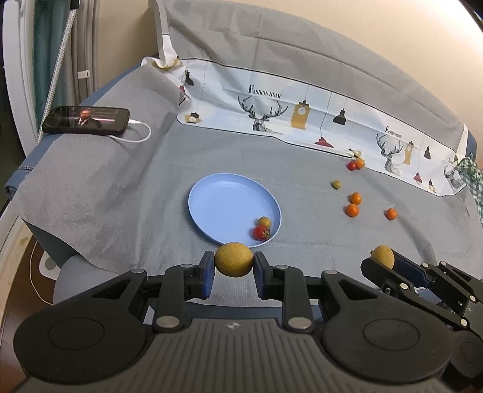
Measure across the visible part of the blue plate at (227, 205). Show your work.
Real span ≈ 19.5 cm
Edges: (188, 204), (281, 215)
Span in pixels = √((281 - 188)² + (215 - 204)²) = 94 px
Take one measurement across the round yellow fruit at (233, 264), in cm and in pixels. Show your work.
Real span ≈ 2.2 cm
Edges: (233, 242), (233, 277)
Span in pixels = 277 - 242 = 35 px
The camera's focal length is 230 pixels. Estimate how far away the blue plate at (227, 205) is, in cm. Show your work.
Distance = focal length · real span / span in pixels = 230 · 19.5 / 94 = 47.7 cm
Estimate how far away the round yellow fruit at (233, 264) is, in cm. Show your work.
Distance = focal length · real span / span in pixels = 230 · 2.2 / 35 = 14.5 cm
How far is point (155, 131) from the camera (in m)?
0.453
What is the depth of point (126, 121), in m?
0.335
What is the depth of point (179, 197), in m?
0.457
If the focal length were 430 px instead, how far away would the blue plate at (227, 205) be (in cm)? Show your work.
Distance = focal length · real span / span in pixels = 430 · 19.5 / 94 = 89.2 cm
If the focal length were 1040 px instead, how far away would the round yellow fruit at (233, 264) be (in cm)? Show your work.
Distance = focal length · real span / span in pixels = 1040 · 2.2 / 35 = 65.4 cm
